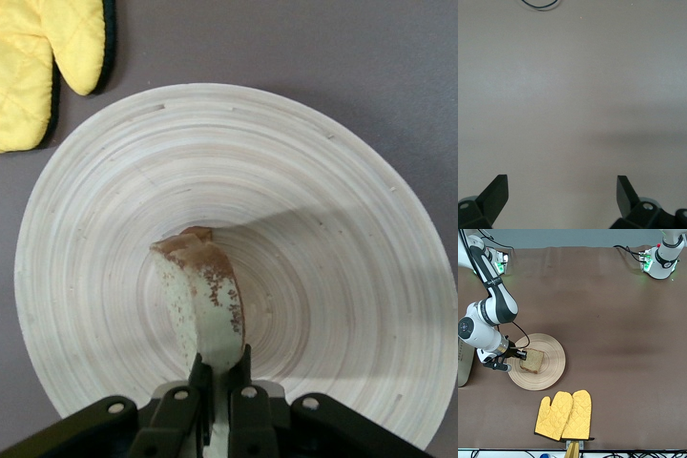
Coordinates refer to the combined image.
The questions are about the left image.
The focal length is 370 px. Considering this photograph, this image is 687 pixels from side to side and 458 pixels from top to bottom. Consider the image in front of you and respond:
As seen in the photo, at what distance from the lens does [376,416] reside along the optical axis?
0.228m

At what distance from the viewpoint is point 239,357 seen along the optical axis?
0.456ft

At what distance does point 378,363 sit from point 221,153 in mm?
164

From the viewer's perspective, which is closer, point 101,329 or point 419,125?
point 419,125

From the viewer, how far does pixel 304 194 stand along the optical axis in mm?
225

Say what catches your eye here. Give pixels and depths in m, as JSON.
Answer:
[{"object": "plate", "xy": [341, 249], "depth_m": 0.228}, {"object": "toast", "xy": [203, 296], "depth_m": 0.136}]

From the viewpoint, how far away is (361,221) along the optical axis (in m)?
0.214

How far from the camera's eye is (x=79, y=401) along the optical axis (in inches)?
11.92

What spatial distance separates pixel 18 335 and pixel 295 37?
355mm

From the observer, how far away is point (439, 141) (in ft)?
0.704

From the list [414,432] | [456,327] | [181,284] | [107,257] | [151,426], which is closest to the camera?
[151,426]

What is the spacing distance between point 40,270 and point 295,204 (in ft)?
0.659

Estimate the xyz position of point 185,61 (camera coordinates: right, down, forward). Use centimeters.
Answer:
(-3.0, -11.8, 26.0)

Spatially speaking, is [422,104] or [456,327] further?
[422,104]

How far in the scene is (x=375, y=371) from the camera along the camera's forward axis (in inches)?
8.91

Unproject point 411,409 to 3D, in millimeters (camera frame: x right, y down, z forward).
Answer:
(110, 109, 215)

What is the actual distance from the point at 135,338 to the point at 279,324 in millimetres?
117

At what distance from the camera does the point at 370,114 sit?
22.6 centimetres
